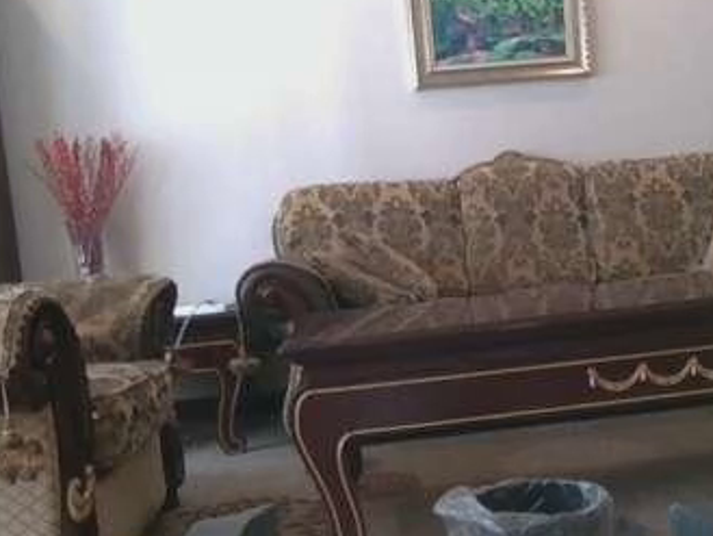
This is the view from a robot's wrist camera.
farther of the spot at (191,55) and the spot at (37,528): spot at (191,55)
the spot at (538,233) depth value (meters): 3.53
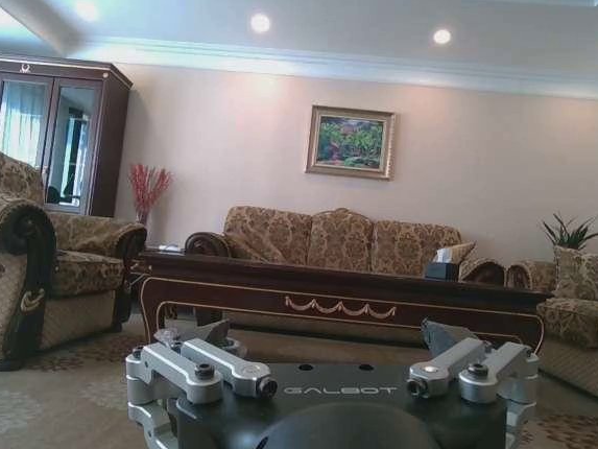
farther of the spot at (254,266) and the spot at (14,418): spot at (254,266)
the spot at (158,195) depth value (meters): 3.85
